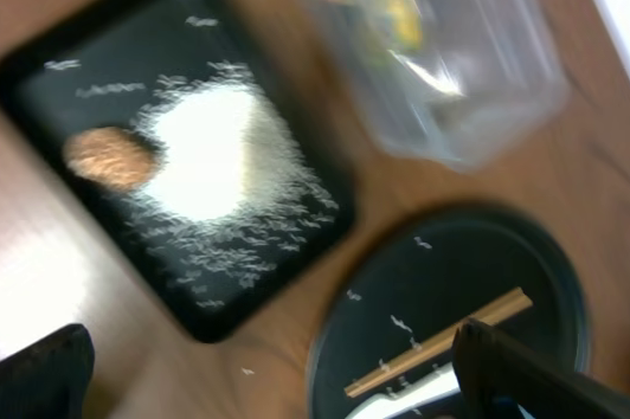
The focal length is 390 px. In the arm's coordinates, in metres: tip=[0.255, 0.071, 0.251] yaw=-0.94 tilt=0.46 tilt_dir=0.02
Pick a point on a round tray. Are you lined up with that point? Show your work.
Round tray: pixel (475, 252)
Going straight down, the gripper lands at: (192, 220)
Error right in the picture ≈ 0.310 m
Error up in the picture ≈ -0.043 m
Picture right, in the arm's axes = (cos(yaw), sin(yaw)) = (cos(-0.94), sin(-0.94)) = (0.590, -0.808)
Picture up, in the arm's axes = (-sin(yaw), cos(yaw)) = (0.808, 0.590)
Move = error right · picture right + error up · picture up = 0.310 · (0.590, -0.808) + (-0.043) · (0.808, 0.590) = (0.148, -0.276) m
New position = tip + move = (0.255, 0.071) + (0.148, -0.276) = (0.403, -0.205) m
Distance to move = √(0.148² + (-0.276)²) = 0.313 m
Lined up (within 0.02 m)? 0.313 ≥ 0.02, so no
